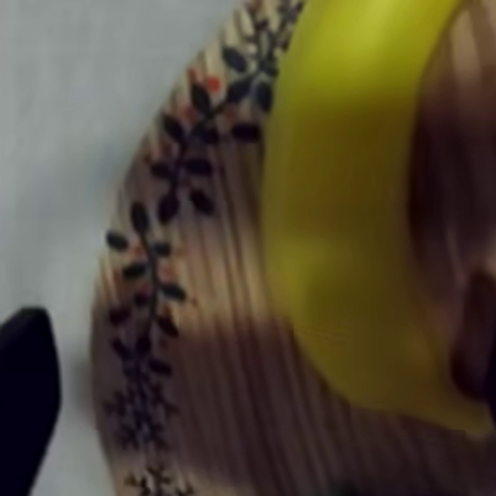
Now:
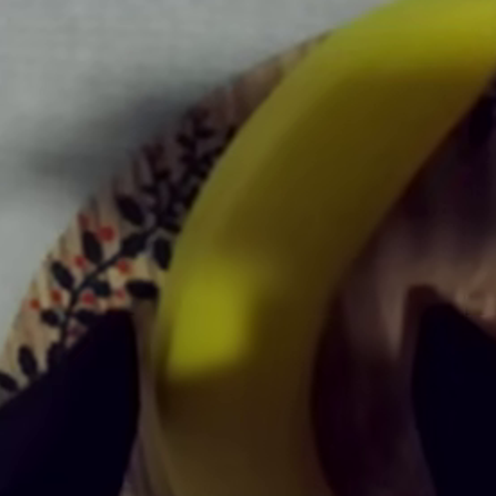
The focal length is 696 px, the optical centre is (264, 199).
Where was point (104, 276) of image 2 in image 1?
[210, 120]
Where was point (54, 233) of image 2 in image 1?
[158, 101]
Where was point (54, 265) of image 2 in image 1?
[164, 116]
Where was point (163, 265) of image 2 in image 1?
[264, 104]
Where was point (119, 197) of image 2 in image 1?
[222, 47]
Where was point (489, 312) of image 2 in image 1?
out of view
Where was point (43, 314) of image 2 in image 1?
[153, 164]
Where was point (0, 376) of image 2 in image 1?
[110, 233]
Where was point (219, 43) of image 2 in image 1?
out of view
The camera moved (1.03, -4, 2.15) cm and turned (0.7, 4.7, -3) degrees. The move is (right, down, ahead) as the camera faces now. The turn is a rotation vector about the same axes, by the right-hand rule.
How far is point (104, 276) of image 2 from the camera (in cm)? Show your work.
Same point in image 1: (210, 120)
Lens distortion: small
With the camera's turn undone = (210, 120) rotated by (-0.7, -4.7, 3) degrees = (156, 124)
Disparity in y = 124 − 276 = -152 px
Pixels from centre = 124 − 199 = -75 px
Depth = (focal length × move down − pixels from centre × move ahead) / disparity = (696 × (-4) − (-75) × 2.15) / (-152) = (-2784 − (-161.25)) / (-152) = -2622.75 / (-152) = 17.3 cm
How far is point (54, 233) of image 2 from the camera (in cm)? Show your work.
Same point in image 1: (158, 101)
Lens distortion: too large to triangulate
Estimated depth ≈ 19.1 cm
